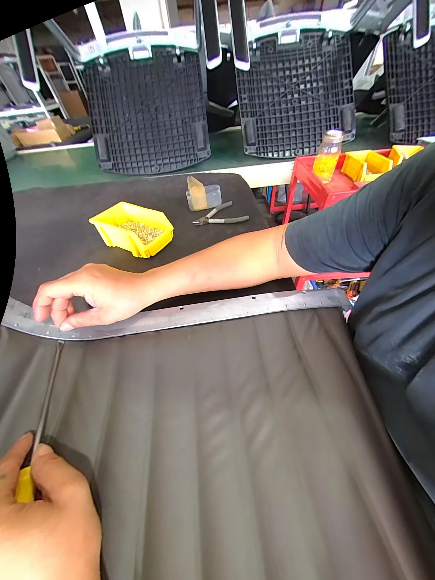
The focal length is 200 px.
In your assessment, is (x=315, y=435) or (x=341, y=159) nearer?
(x=315, y=435)

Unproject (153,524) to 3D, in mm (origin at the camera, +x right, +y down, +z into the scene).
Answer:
(-57, 208, 173)

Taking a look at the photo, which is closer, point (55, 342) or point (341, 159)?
point (55, 342)

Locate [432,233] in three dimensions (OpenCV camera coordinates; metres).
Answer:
(0.197, -0.051, 0.181)

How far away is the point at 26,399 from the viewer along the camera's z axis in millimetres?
217

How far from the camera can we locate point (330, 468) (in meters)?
0.179

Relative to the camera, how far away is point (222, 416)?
0.220 metres

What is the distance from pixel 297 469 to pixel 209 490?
0.085 metres

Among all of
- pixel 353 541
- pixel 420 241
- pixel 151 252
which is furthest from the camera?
pixel 151 252

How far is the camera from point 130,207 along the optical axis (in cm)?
49.3

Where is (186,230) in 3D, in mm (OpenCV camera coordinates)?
(-81, -156, 512)

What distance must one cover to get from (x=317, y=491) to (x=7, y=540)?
22.4 cm

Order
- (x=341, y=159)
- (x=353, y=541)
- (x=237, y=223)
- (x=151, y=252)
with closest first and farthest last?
(x=353, y=541) < (x=151, y=252) < (x=237, y=223) < (x=341, y=159)

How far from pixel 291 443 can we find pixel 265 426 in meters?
0.028

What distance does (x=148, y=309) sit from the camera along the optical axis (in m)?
0.313

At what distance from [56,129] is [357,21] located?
203.1cm

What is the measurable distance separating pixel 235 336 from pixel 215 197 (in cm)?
43.8

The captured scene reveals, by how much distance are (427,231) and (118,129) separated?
3.813 feet

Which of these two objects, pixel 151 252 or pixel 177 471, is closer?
pixel 177 471

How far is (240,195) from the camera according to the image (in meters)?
0.623

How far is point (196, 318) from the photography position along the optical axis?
0.299m

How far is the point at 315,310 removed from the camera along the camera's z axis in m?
0.309

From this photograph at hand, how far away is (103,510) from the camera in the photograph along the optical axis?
0.176 metres
